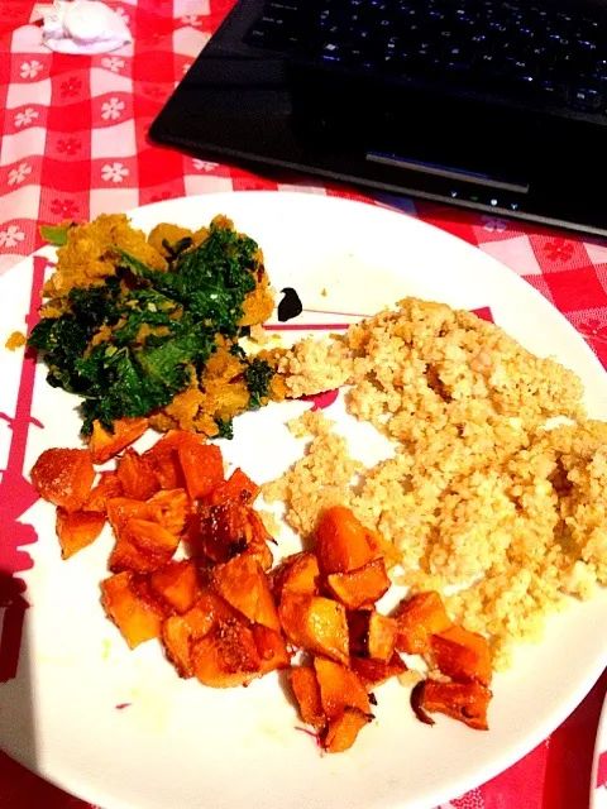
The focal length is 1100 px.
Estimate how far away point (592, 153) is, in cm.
53.9
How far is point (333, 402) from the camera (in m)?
0.489
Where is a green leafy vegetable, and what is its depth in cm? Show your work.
Pixel: (151, 328)
Opposite edges: (49, 383), (257, 269)
Size in the image = √((257 - 49)² + (383 - 269)²) = 237 px
Physical size ≈ 10.2 cm
Depth = focal length · physical size / size in the image = 1100 · 10.2 / 237 = 47.3 cm
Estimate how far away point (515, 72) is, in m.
0.542
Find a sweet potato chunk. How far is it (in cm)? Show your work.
Pixel: (130, 609)
Opposite edges: (109, 578), (151, 638)
Size in the image = √((151 - 109)² + (638 - 578)²) = 73 px
Physical size ≈ 2.8 cm
Depth = focal length · physical size / size in the image = 1100 · 2.8 / 73 = 42.2 cm
